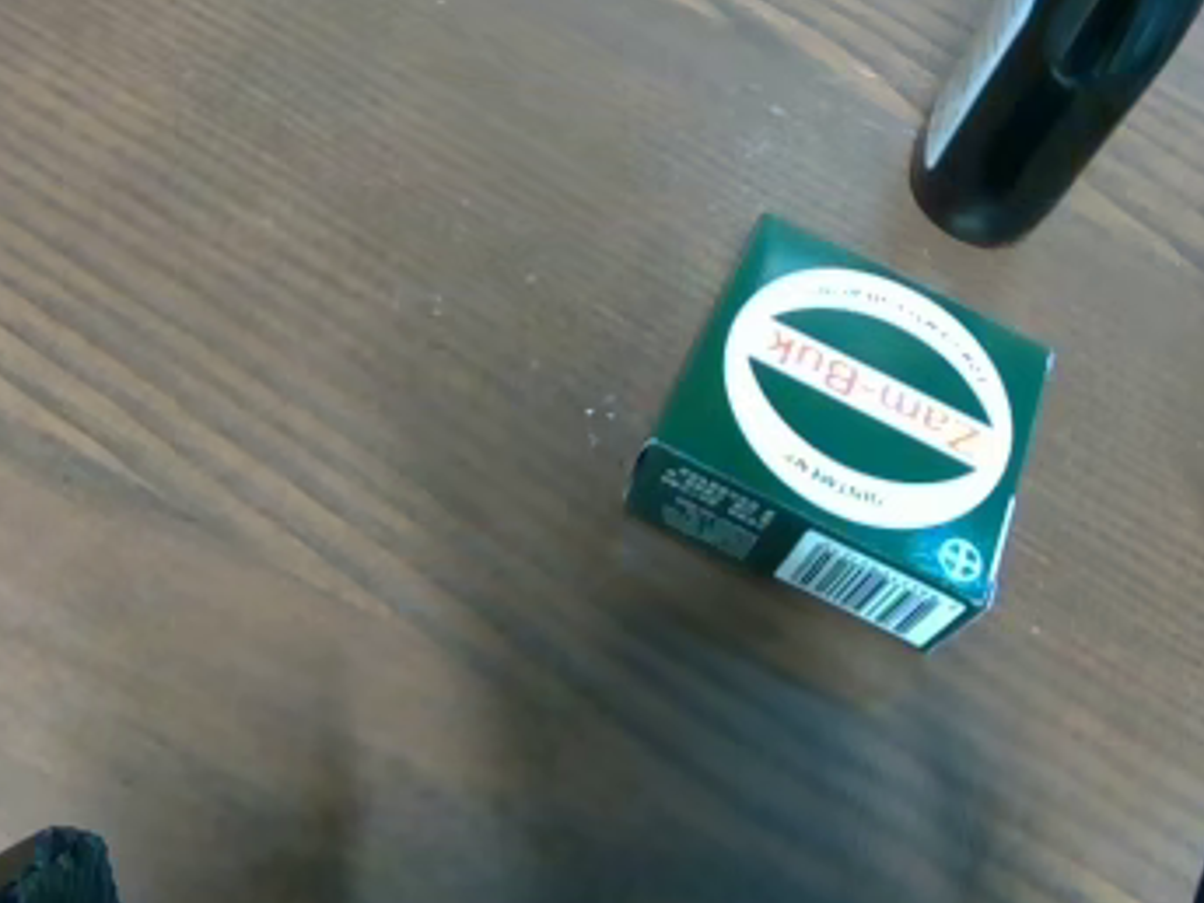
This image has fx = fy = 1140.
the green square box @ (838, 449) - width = 6.3 cm.
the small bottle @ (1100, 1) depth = 21.4 cm.
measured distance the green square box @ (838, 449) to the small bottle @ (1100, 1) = 10.1 cm.
